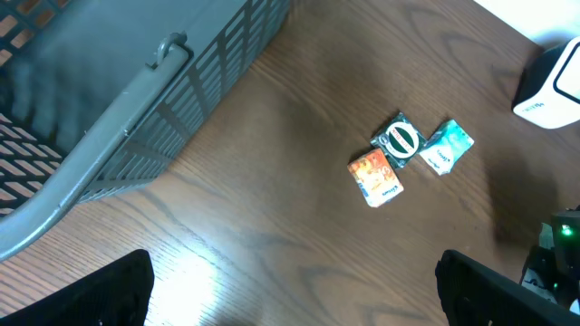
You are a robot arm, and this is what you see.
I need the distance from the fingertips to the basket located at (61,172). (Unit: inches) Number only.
5.9
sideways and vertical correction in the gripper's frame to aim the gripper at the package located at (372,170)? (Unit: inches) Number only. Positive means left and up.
[-4.6, -5.0]
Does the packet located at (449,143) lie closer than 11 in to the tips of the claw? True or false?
false
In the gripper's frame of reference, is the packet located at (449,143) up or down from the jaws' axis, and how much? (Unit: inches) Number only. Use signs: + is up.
-3.9
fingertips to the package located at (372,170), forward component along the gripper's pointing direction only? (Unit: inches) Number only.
12.2
